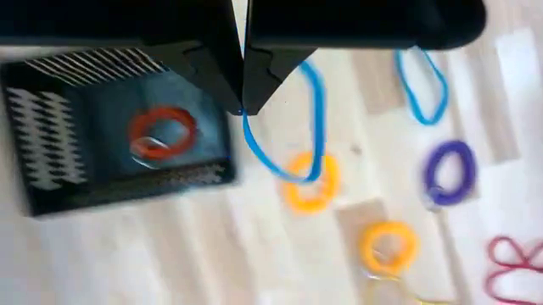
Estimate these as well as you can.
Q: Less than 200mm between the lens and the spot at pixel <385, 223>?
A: No
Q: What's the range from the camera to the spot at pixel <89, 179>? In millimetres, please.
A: 241mm
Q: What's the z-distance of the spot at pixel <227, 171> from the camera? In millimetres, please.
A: 206mm
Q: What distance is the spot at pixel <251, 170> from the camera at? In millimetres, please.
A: 248mm
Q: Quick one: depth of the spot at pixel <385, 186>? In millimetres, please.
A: 251mm
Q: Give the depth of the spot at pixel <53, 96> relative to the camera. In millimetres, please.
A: 223mm
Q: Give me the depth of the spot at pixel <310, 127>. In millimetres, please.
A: 246mm
